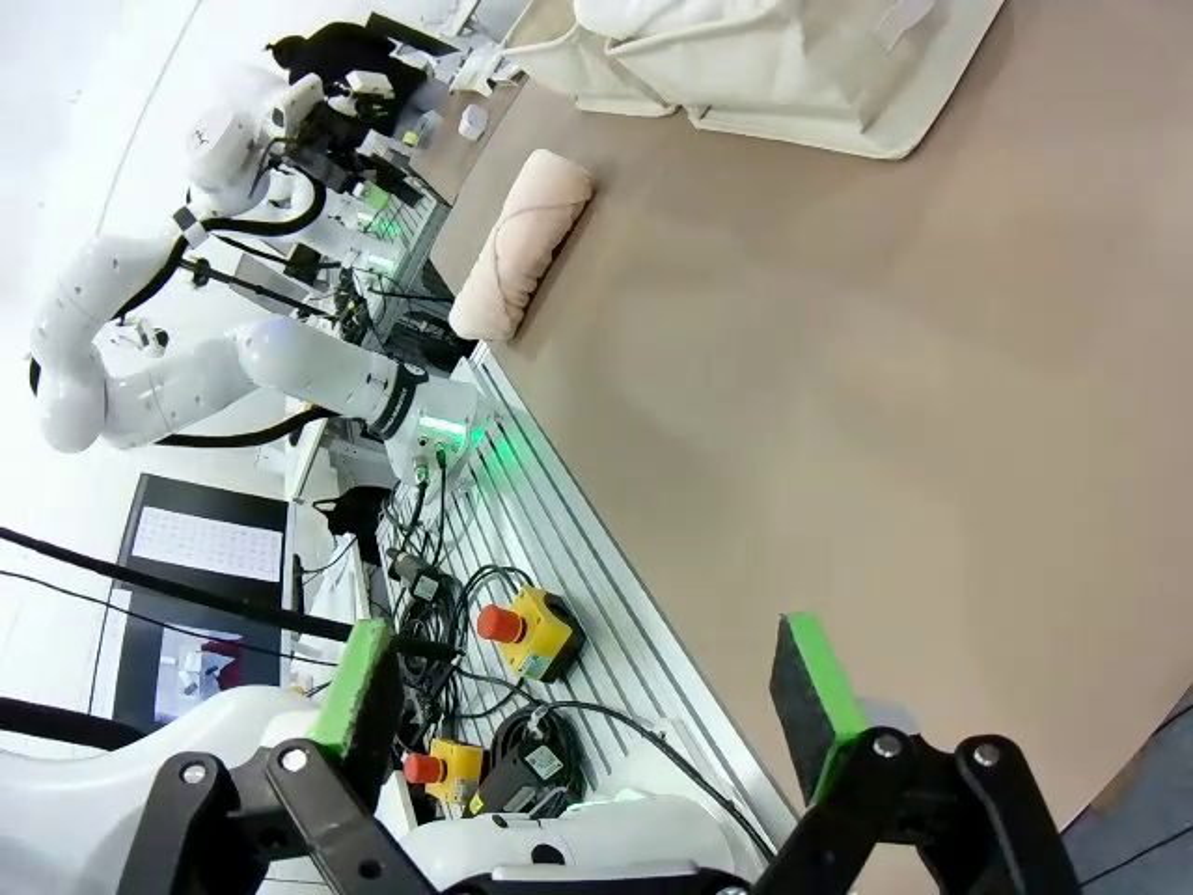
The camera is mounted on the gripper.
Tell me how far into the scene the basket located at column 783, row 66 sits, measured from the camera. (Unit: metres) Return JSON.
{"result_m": 0.343}

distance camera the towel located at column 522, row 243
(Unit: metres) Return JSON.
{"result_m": 0.674}

